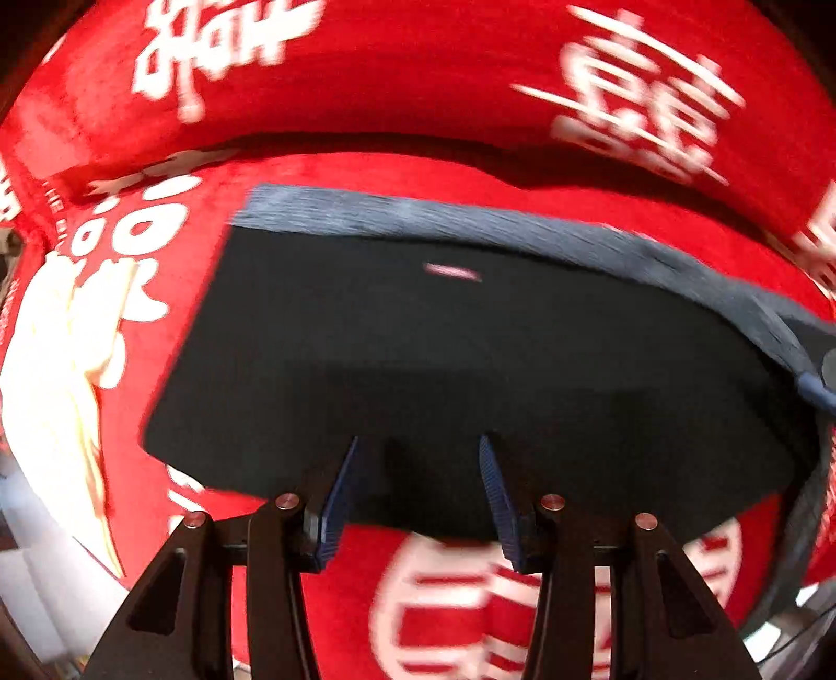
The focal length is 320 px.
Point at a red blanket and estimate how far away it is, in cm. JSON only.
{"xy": [471, 89], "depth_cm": 17.2}
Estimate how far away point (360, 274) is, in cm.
18.4
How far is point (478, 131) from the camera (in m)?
0.216
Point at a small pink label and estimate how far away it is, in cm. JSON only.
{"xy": [452, 272], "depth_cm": 18.8}
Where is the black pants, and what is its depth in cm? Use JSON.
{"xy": [460, 366], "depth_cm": 17.1}
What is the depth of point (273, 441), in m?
0.152
